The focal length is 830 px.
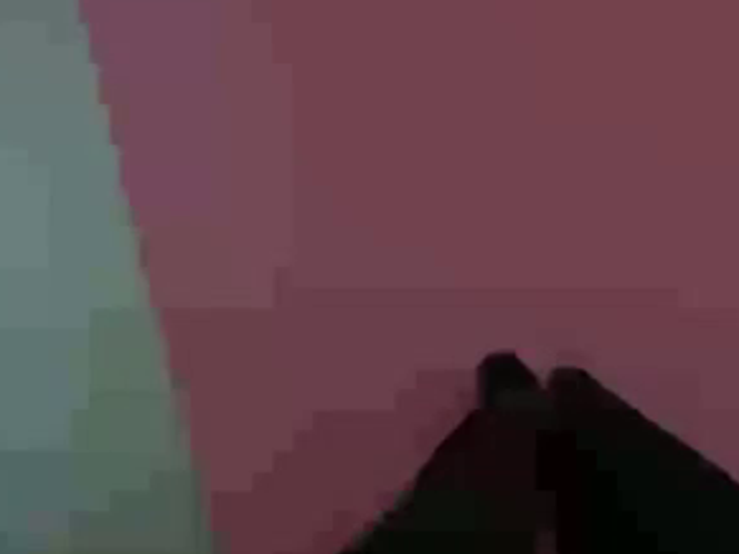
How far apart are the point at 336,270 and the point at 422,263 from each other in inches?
0.47

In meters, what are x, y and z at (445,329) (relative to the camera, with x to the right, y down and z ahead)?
(0.011, 0.007, 0.112)

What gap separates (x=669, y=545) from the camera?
60 mm

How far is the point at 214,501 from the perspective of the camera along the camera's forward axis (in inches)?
4.23

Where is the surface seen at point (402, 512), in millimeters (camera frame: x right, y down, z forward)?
(3, 19, 68)

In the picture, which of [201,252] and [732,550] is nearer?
[732,550]

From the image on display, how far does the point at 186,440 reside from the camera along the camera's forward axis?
109mm

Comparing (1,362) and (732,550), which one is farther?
(1,362)

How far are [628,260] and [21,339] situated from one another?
0.082 metres

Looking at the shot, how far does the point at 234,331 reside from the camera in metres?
0.112

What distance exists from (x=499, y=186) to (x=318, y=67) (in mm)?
31

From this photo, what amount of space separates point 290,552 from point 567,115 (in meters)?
0.072

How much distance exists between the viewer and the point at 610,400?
0.301ft

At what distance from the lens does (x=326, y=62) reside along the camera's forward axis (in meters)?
0.121

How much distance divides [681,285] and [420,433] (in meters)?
0.043

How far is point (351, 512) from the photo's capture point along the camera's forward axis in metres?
0.106

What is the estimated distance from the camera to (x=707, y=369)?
0.364 ft

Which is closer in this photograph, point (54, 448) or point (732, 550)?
point (732, 550)

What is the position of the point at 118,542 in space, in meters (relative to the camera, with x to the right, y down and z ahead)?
(-0.031, 0.033, 0.106)

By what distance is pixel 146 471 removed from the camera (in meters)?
0.108

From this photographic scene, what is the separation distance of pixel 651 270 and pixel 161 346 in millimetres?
68
